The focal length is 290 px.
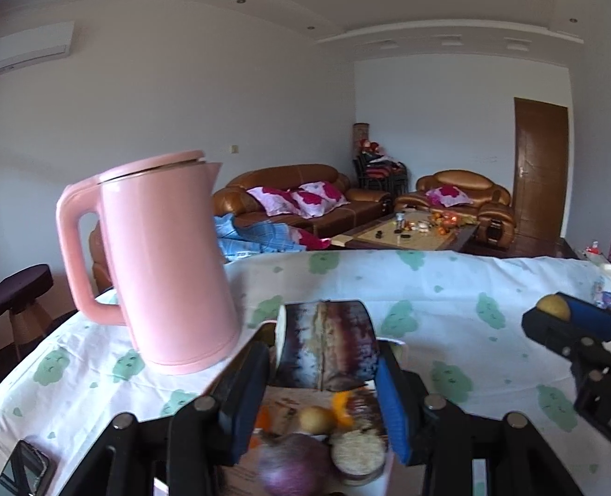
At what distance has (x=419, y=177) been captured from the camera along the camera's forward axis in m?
4.033

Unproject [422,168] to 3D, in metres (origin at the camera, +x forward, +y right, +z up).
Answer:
(3.976, 1.763, 1.260)

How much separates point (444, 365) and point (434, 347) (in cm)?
3.4

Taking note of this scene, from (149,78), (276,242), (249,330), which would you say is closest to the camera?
(249,330)

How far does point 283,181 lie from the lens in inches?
117.41

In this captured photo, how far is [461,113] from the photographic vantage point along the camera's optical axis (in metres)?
3.398

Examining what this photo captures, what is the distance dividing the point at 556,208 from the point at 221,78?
459.5 cm

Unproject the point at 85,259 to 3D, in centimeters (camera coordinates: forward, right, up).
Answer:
(173.8, -172.6, -3.4)

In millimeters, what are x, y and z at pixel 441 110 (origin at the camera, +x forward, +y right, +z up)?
(3563, 1997, 2131)

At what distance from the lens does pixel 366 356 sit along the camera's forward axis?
0.095m

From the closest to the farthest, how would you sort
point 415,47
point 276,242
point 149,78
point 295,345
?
point 295,345 < point 276,242 < point 149,78 < point 415,47

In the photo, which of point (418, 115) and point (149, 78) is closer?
point (149, 78)

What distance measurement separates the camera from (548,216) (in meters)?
2.974

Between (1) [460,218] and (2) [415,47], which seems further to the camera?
(2) [415,47]

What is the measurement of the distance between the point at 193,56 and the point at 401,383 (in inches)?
120.64

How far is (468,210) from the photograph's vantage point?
114.64 inches

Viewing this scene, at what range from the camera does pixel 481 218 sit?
9.002 feet

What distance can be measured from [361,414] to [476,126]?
442.3 centimetres

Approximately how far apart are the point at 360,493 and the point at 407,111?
4.659 meters

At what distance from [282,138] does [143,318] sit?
3.307 m

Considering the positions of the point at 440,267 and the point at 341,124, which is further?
the point at 341,124

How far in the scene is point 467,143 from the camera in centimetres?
346.9

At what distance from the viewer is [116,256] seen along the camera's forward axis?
0.790 ft
